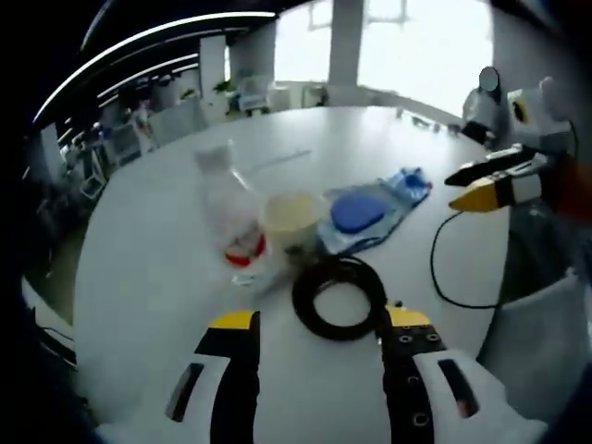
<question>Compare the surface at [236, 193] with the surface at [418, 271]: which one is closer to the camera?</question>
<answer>Of the surface at [418, 271] and the surface at [236, 193], the one nearer the lens is the surface at [236, 193].</answer>
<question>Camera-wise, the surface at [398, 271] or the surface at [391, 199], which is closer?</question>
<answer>Between the surface at [391, 199] and the surface at [398, 271], the nearer to the camera turns out to be the surface at [398, 271].</answer>
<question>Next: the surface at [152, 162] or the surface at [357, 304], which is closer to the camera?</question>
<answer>In this photo, of the surface at [152, 162] and the surface at [357, 304], the one closer to the camera is the surface at [357, 304].</answer>
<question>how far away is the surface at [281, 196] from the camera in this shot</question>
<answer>The camera is separated from the surface at [281, 196] by 24 cm.</answer>
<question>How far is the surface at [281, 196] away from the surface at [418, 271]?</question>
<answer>In the real scene, the surface at [281, 196] and the surface at [418, 271] are separated by 22 cm, point to point.</answer>
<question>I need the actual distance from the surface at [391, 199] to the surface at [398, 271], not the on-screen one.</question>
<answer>The surface at [391, 199] and the surface at [398, 271] are 15 cm apart.</answer>
